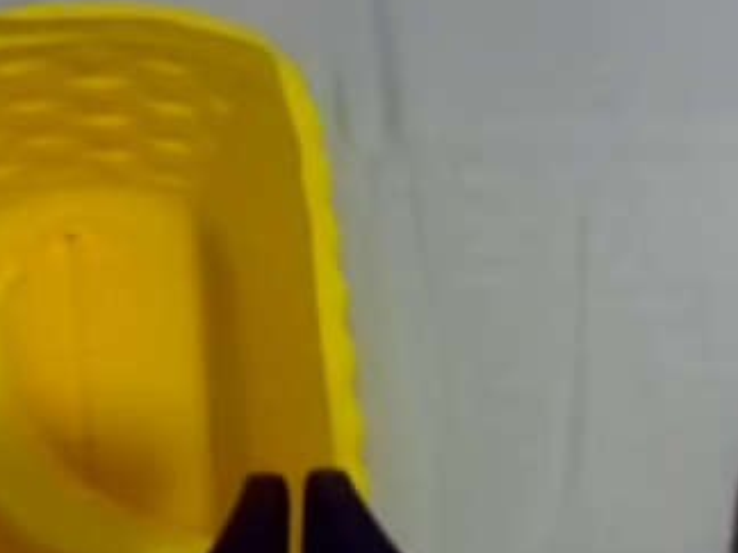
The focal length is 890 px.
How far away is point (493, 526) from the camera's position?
33.1 cm

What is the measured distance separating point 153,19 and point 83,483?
17.2cm

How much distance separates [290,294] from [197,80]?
7.9 cm

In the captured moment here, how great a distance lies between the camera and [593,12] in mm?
414

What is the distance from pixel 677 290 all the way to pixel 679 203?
0.042 metres

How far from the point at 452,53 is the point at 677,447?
0.661 ft

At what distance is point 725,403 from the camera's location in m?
0.354

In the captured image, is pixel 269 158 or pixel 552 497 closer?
pixel 269 158

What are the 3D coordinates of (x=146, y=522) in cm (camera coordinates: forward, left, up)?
(30.7, 8.1, -9.0)

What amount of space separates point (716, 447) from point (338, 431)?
0.203 meters

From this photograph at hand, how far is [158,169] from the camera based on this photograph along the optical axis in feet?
1.104

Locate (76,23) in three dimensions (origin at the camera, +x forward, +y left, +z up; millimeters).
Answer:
(253, 88, 79)

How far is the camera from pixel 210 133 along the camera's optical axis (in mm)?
302

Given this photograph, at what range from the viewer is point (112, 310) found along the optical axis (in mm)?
337

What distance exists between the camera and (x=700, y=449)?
0.347 m

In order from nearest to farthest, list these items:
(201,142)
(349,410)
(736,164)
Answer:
(349,410) < (201,142) < (736,164)

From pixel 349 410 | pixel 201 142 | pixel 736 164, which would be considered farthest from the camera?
pixel 736 164

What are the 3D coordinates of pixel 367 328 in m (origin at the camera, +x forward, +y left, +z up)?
(0.356, 0.001, -0.021)

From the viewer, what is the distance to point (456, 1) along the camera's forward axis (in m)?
0.409

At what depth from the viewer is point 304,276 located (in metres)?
0.244

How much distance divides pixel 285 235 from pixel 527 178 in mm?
159

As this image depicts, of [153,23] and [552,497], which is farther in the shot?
[552,497]

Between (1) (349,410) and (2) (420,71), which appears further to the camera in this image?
(2) (420,71)
